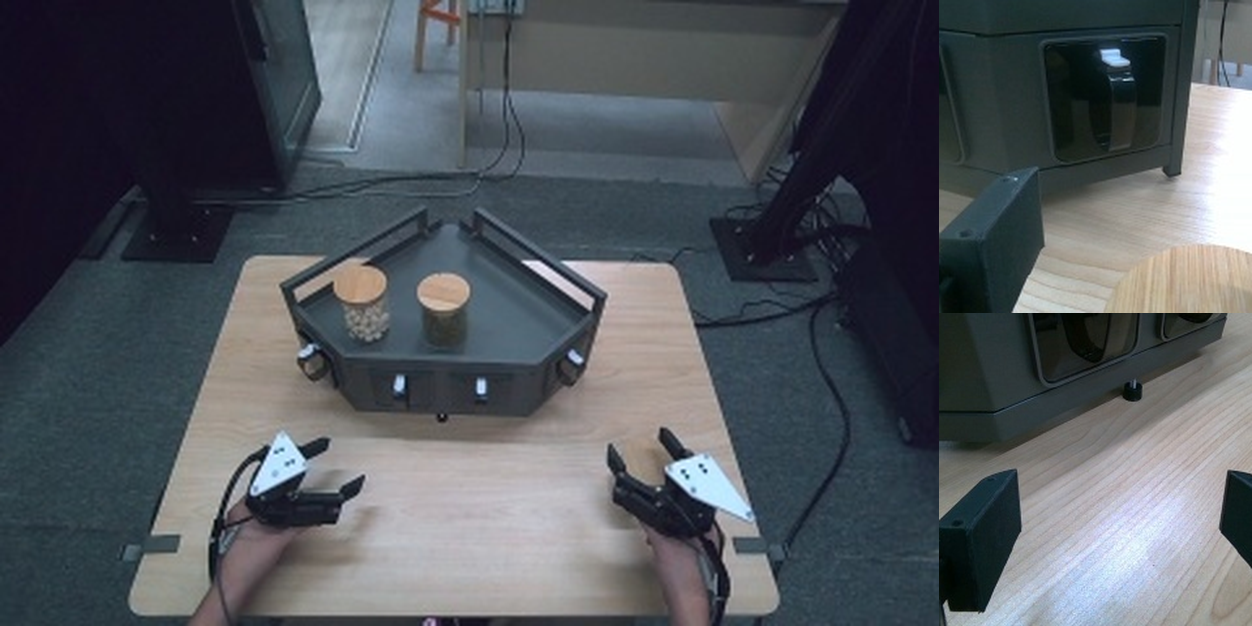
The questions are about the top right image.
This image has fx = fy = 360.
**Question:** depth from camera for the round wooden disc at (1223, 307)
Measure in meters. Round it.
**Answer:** 0.09

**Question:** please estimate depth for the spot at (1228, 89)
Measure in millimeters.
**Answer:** 432

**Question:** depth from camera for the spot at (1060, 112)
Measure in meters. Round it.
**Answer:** 0.20

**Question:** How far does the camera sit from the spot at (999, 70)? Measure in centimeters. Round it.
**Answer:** 18

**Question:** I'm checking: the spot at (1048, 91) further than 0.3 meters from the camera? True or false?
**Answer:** false

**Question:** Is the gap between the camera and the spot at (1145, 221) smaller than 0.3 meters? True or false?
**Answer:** true

